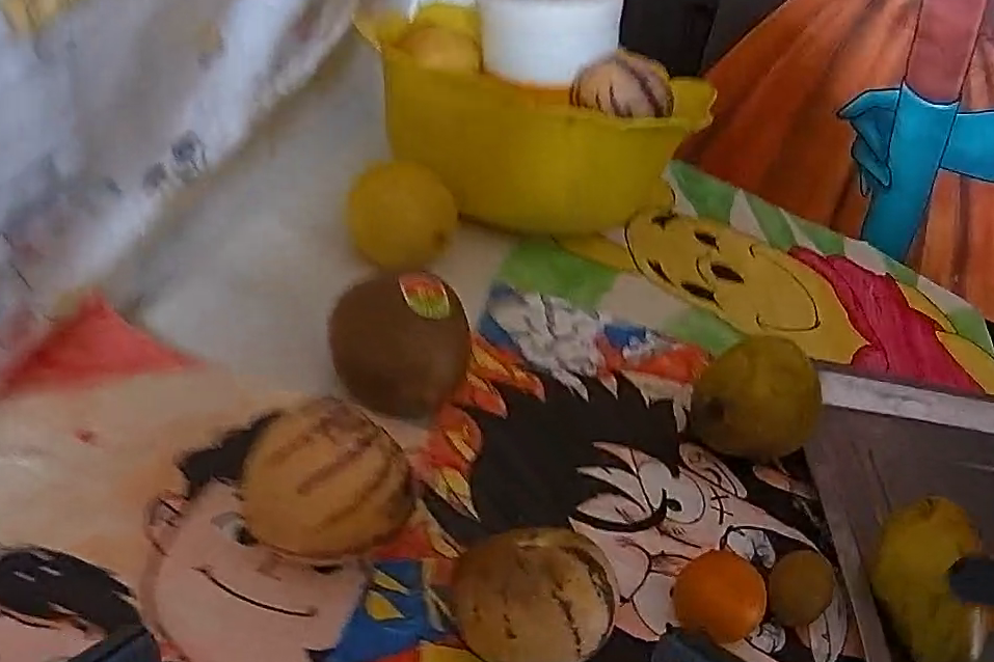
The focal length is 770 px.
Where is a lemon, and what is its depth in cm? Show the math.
Position in the image: (402, 212)
Edges: (359, 175), (439, 255)
Size in pixels = √((439 − 359)² + (255 − 175)²) = 113 px
Actual size ≈ 5.6 cm
Depth = focal length × actual size ÷ size in pixels = 770 × 5.6 ÷ 113 = 38.2 cm
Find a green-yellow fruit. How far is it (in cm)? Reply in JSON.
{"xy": [754, 408], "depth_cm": 29.3}
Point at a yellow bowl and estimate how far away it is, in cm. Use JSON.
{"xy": [524, 160], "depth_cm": 37.7}
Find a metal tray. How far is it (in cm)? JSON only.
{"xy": [887, 445], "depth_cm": 34.4}
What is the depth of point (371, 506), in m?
0.225
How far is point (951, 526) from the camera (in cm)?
23.6
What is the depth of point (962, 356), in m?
0.454
